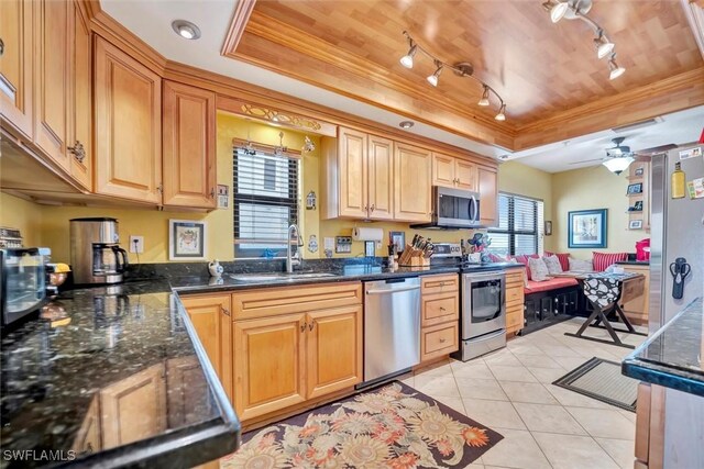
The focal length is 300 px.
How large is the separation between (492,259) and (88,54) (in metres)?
4.35

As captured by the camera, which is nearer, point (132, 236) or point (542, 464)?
point (542, 464)

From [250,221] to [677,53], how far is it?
11.7ft

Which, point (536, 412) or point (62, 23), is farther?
point (536, 412)

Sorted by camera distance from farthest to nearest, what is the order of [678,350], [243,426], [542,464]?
[243,426], [542,464], [678,350]

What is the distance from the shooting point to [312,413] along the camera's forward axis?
6.84 feet

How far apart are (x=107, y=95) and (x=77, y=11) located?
1.19ft

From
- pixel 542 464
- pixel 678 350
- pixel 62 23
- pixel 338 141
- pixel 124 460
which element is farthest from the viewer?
pixel 338 141

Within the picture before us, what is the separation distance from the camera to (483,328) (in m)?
3.11

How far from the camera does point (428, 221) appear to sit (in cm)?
326

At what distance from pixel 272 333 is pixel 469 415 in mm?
1411

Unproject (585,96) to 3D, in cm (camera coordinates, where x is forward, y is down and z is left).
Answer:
(297, -135, -228)

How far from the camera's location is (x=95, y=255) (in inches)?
67.1

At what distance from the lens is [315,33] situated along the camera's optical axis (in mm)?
2074

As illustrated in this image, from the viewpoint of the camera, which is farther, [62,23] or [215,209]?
[215,209]

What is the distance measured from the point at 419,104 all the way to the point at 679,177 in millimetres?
1841

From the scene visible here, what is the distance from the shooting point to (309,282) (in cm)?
206

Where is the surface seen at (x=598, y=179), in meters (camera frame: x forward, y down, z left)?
(5.34, -0.96, -4.33)

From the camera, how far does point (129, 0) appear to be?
4.61ft

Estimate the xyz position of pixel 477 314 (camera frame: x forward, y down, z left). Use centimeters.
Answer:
(308, 81, -128)

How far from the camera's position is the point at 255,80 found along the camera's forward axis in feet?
6.97

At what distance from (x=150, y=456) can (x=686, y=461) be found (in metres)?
1.22

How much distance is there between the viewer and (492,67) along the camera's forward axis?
246 centimetres
